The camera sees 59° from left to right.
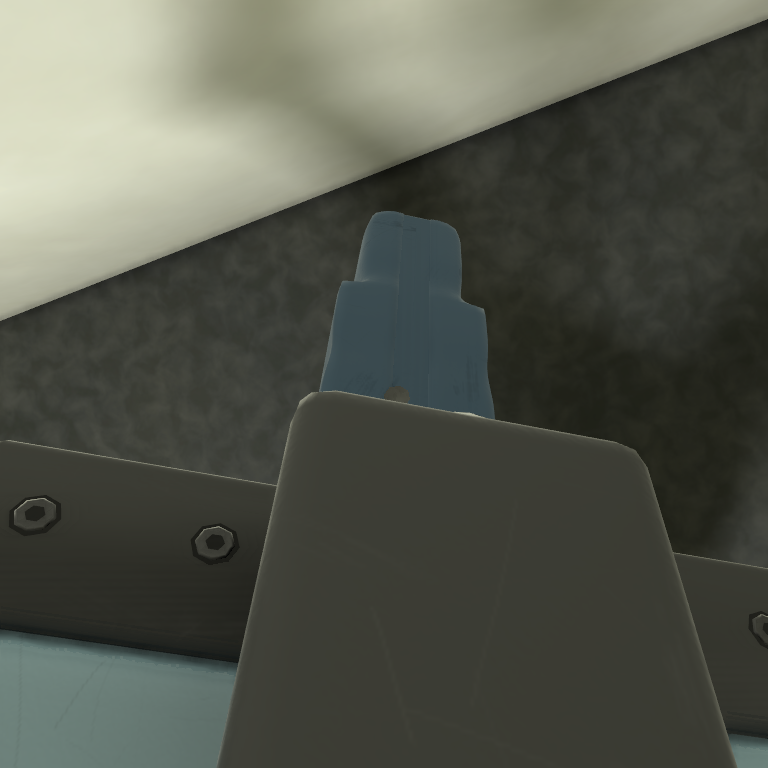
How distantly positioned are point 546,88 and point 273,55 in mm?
529

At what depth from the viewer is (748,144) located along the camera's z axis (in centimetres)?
107.1

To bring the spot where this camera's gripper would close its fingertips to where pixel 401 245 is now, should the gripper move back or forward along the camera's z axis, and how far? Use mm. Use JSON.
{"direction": "back", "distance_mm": 21}

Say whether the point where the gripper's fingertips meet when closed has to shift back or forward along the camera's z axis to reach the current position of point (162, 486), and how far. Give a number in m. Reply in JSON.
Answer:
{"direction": "back", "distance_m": 0.084}

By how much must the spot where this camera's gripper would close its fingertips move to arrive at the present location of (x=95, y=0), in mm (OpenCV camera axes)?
(-210, -246, 322)

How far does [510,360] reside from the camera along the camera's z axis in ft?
3.716

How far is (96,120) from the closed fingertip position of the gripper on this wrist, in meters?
0.605

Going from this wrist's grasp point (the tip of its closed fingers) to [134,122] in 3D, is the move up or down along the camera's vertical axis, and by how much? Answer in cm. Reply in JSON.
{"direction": "up", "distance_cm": 23.5}

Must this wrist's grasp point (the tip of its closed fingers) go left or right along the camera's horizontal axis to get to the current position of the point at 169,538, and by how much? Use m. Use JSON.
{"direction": "left", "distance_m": 0.026}

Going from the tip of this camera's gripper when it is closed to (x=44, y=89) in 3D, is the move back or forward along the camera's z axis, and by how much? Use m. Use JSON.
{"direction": "forward", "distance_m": 0.407}

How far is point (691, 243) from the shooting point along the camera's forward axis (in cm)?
109.0

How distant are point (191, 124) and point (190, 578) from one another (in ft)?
2.441

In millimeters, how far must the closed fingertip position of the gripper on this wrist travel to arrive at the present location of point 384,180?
1031

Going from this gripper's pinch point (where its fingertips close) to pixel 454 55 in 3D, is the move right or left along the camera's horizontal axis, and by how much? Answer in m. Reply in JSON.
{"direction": "right", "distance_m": 0.078}

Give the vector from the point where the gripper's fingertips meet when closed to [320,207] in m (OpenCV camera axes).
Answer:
(-0.113, -0.275, 0.995)

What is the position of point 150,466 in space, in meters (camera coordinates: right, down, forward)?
(-0.026, 0.009, 0.074)

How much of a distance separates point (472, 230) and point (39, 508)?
1.108m

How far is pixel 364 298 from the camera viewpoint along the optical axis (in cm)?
12.0

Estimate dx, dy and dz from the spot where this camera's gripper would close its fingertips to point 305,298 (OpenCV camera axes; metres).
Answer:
(-0.140, -0.121, 1.008)

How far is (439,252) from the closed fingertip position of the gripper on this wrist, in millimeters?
21
